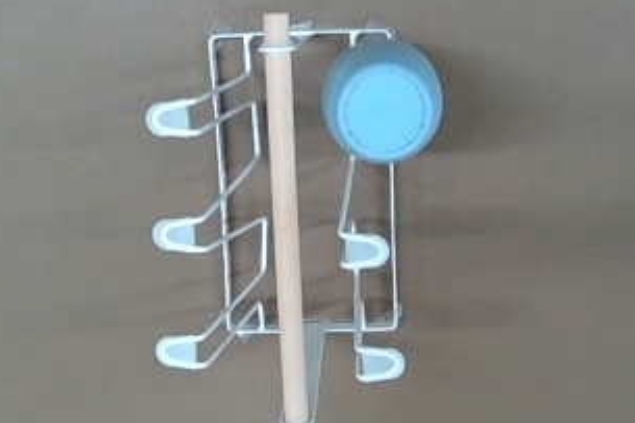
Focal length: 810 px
estimated width of the light blue cup at pixel [382, 88] (centimeters) ... 7
the light wooden dowel at pixel [273, 21] range from camera (centimeters) ... 42
real distance the light blue cup at pixel [382, 88] to the light wooden dowel at pixel [273, 21] (centimeters) ... 7
